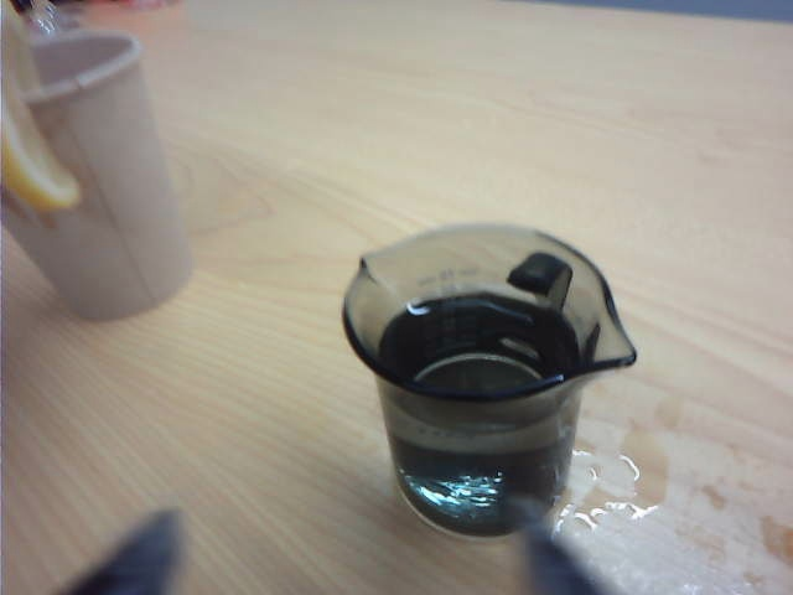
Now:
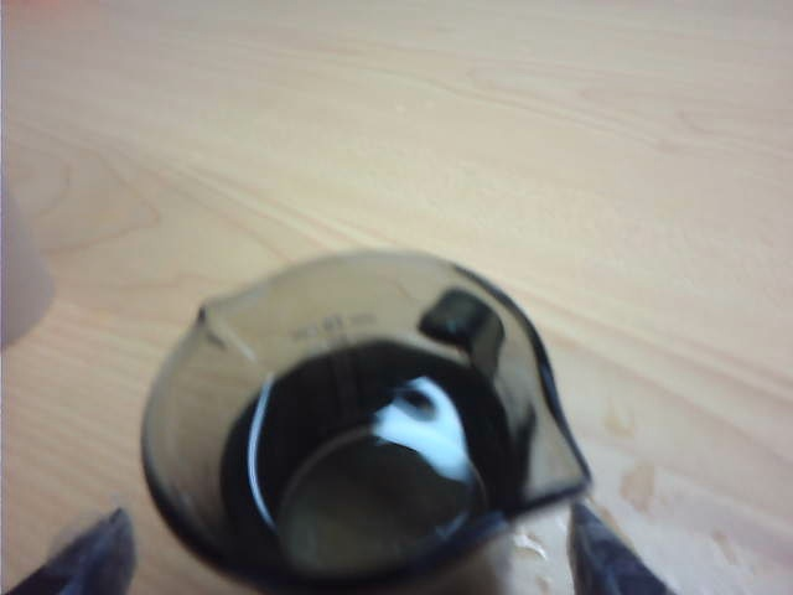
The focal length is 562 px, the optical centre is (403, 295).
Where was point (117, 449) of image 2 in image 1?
[262, 375]
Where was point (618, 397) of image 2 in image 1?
[656, 350]
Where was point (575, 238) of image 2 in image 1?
[622, 231]
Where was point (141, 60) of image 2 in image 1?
[238, 80]
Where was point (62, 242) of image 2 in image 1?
[195, 227]
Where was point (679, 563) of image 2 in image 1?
[700, 463]
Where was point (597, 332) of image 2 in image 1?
[639, 303]
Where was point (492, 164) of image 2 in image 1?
[550, 171]
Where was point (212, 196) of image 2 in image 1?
[313, 193]
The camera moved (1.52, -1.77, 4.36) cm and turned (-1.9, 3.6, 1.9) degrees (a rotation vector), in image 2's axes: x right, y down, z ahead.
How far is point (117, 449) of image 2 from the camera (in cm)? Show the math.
Match in image 1: (262, 375)
Lens distortion: small
With the camera's turn undone = (262, 375) rotated by (1.9, -3.6, -1.9) degrees = (227, 363)
Parallax in x = 227 - 117 = 110 px
Pixels from centre = 227 - 403 = -176 px
Depth = (focal length * move right - pixels from centre * move ahead) / parallax = (562 * 1.52 - (-176) * 4.36) / 110 = (854.24 - (-767.36)) / 110 = 1621.6 / 110 = 14.7 cm
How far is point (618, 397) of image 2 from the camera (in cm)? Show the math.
Match in image 1: (656, 350)
Lens distortion: small
With the camera's turn undone = (656, 350) rotated by (1.9, -3.6, -1.9) degrees = (615, 322)
Parallax in y = 322 - 397 = -75 px
Pixels from centre = 322 - 295 = 27 px
Depth = (focal length * move down - pixels from centre * move ahead) / parallax = (562 * (-1.77) - 27 * 4.36) / (-75) = (-994.74 - 117.72) / (-75) = -1112.46 / (-75) = 14.8 cm
